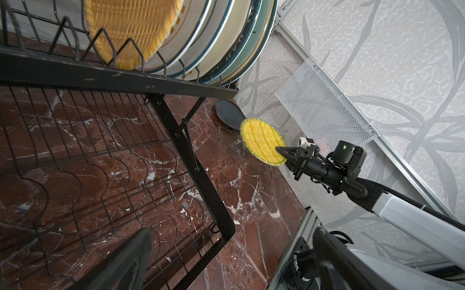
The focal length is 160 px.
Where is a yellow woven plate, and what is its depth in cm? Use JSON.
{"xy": [262, 138], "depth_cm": 53.6}
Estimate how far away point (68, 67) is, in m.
0.105
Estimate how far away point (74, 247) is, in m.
0.232
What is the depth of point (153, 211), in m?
0.323
